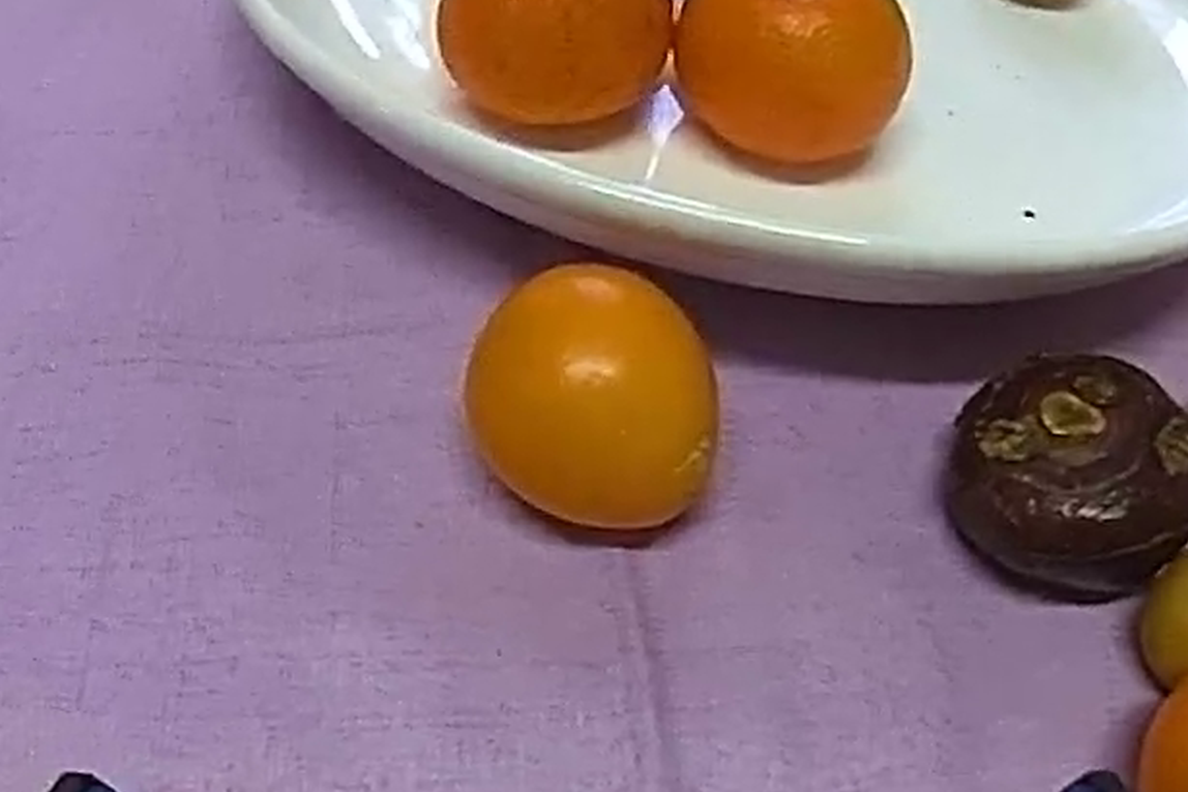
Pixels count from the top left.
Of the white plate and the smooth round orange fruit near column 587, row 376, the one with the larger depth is the white plate.
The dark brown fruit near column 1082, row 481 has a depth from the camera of 16.5cm.
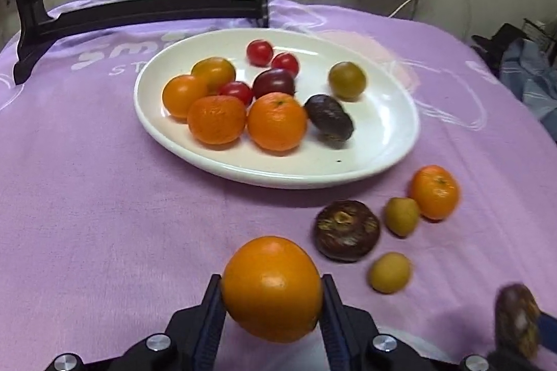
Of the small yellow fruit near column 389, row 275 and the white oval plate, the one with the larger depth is the white oval plate.
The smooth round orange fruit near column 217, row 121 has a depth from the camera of 21.2cm.
